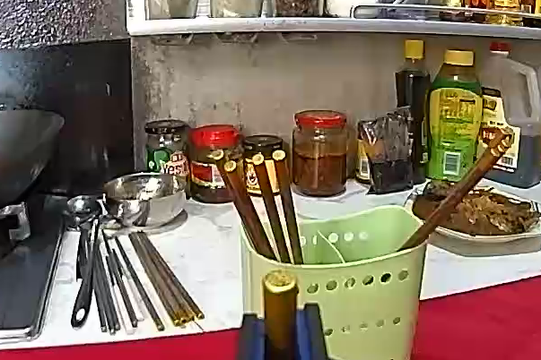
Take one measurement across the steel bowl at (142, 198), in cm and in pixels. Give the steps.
Actual span ≈ 11.7 cm
Opposite edges: (105, 199), (186, 199)
Span in the image = 186 − 105 = 81 px
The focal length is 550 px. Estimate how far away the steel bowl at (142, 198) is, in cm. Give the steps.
Depth = focal length × actual span / span in the image = 550 × 11.7 / 81 = 79.4 cm
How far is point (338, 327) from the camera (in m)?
0.410
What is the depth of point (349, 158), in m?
0.988
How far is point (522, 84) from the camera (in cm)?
92.4
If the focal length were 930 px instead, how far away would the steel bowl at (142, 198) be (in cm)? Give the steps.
Depth = focal length × actual span / span in the image = 930 × 11.7 / 81 = 134.3 cm
